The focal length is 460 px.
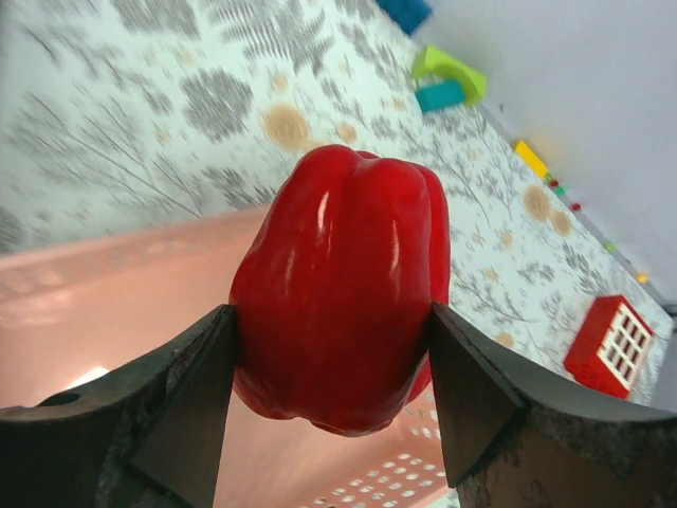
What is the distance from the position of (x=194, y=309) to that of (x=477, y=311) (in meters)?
0.26

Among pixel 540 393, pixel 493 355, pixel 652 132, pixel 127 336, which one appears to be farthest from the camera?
pixel 652 132

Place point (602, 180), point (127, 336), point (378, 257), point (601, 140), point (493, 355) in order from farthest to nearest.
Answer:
point (602, 180), point (601, 140), point (127, 336), point (378, 257), point (493, 355)

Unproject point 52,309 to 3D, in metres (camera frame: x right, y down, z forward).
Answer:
(-0.185, 0.036, 0.292)

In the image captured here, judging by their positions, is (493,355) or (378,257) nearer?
(493,355)

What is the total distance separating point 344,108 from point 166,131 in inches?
6.32

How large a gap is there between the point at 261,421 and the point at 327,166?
258 mm

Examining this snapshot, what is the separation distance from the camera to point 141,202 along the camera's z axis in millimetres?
330

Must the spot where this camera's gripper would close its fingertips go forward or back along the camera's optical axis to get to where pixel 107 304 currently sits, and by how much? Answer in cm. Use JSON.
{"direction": "forward", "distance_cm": 15.7}

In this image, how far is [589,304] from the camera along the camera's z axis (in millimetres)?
510

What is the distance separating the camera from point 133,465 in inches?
2.80

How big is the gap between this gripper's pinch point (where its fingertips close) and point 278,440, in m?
0.23

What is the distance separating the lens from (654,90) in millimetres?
407

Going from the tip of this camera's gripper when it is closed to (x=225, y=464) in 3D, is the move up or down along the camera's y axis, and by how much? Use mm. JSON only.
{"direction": "down", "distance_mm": 128}

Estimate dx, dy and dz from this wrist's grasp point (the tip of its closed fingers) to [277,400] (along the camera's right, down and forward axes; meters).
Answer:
(-0.016, 0.024, -0.012)

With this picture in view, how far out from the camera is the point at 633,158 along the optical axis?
0.47 meters

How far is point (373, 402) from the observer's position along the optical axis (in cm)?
13.2

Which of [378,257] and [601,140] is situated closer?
[378,257]

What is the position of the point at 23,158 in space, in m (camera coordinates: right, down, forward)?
(-0.211, -0.064, 0.303)

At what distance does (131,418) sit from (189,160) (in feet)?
1.01

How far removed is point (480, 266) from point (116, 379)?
0.41m

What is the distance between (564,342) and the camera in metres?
0.48

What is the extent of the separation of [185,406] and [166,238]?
182 millimetres

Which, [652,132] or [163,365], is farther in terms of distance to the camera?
[652,132]

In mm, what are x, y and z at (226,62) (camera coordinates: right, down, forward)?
(-93, -159, 380)

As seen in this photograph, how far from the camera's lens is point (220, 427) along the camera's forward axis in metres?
0.12

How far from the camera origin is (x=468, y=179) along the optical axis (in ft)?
1.54
